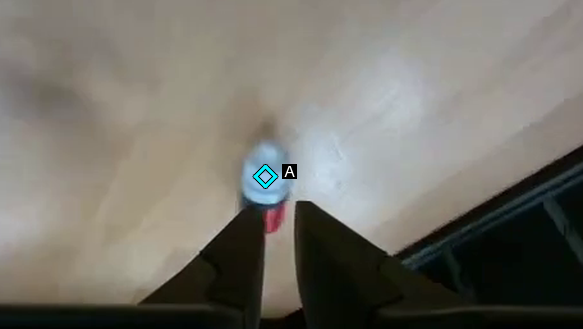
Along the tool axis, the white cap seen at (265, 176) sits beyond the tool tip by 4 cm.
